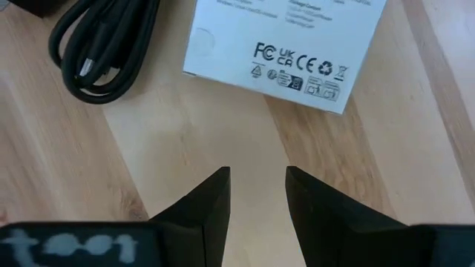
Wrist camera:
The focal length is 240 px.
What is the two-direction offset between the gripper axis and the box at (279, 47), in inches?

0.4 to the right and 2.2 up

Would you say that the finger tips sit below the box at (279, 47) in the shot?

Yes.

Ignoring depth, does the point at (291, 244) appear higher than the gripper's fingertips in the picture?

No.

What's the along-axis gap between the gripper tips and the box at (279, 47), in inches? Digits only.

1.0

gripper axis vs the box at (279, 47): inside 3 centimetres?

No.

